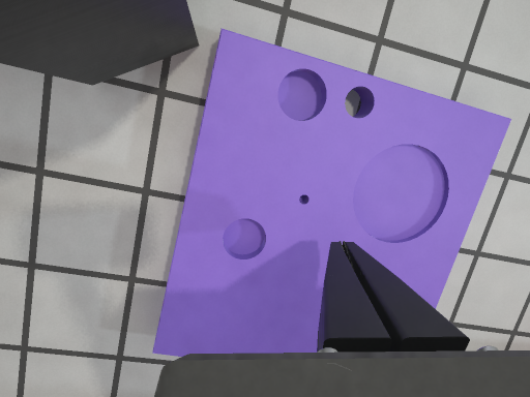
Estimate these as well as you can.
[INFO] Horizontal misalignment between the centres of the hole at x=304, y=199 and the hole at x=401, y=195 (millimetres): 46mm
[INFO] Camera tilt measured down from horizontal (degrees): 74°
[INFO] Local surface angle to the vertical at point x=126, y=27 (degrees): 0°
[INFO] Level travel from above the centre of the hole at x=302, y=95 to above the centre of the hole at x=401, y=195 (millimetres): 65mm
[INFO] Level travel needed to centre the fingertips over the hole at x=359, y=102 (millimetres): 60mm
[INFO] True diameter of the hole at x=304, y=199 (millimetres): 4mm
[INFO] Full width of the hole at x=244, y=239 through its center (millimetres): 19mm
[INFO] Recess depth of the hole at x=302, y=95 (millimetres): 8mm
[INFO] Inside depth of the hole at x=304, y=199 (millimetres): 6mm
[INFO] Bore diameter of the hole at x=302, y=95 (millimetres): 21mm
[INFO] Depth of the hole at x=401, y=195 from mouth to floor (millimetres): 3mm
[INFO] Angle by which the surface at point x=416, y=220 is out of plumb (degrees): 90°
